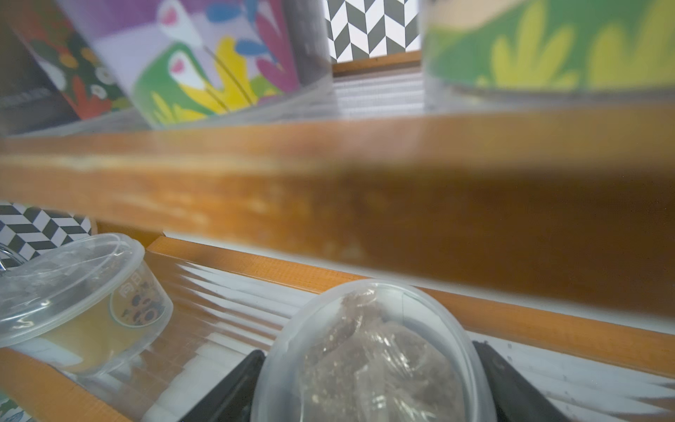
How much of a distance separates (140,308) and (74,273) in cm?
4.1

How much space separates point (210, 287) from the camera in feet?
0.685

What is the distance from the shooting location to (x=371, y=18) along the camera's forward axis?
0.287 metres

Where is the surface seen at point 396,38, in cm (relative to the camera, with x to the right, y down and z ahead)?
(5.8, -20.6, 28.8)

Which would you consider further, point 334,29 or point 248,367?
point 334,29

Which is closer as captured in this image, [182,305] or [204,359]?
[204,359]

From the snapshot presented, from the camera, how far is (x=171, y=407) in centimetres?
13.8

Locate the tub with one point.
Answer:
(373, 328)

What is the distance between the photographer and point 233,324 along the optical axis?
0.177 metres

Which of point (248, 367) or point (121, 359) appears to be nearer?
point (248, 367)

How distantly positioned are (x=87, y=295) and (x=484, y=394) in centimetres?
20.9

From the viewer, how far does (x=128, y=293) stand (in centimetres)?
15.8

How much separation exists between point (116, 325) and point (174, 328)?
0.115 ft

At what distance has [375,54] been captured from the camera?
12.00 inches

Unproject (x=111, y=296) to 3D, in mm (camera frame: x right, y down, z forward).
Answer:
(-150, 46, 148)

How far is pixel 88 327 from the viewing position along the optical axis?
5.61 inches

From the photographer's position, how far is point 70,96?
0.273 ft
